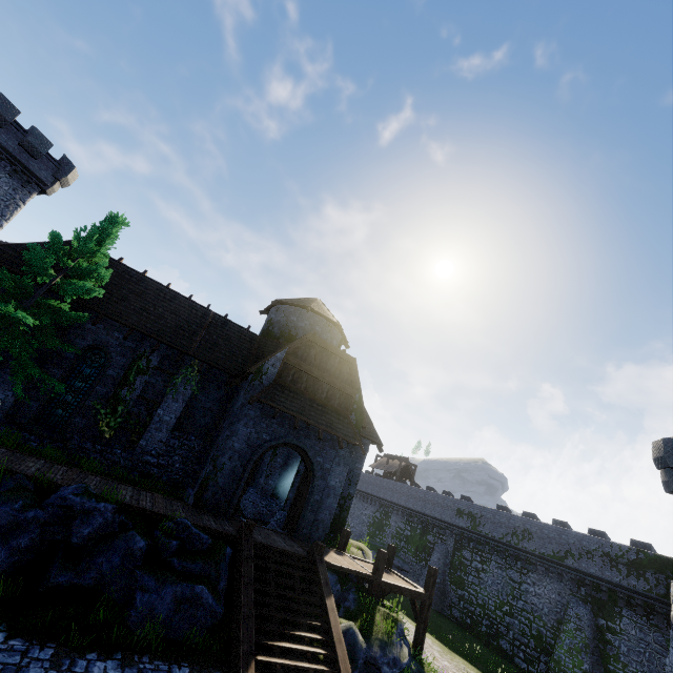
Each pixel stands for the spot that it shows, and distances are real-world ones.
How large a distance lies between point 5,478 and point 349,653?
435 inches

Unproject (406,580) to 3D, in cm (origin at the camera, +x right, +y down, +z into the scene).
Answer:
(332, 1159, 1595)

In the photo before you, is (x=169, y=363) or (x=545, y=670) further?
(x=545, y=670)

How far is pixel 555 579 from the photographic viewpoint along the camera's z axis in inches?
1038

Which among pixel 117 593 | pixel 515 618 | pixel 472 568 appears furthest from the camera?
pixel 472 568

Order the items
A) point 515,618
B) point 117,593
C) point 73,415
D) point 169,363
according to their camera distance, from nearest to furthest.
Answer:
point 117,593 → point 73,415 → point 169,363 → point 515,618

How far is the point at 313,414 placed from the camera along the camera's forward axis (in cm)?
1611

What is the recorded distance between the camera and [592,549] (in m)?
25.0

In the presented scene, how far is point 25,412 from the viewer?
546 inches

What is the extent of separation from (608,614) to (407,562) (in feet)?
65.2

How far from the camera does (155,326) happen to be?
16641 mm

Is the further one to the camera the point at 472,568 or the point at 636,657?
the point at 472,568

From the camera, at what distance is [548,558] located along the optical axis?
26969mm

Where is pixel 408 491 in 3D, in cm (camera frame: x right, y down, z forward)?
(918, 1976, 4288)

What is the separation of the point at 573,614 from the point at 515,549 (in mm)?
5815

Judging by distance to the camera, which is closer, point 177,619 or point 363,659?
point 177,619

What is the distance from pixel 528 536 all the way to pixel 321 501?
23.6 meters

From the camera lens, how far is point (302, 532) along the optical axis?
15055 mm

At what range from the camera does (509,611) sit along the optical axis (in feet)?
91.6

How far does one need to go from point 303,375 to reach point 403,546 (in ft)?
112

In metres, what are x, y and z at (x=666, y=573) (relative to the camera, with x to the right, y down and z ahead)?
(20.99, 15.10, 21.42)

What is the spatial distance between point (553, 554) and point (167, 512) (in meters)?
30.1

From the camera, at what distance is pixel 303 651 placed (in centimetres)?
929
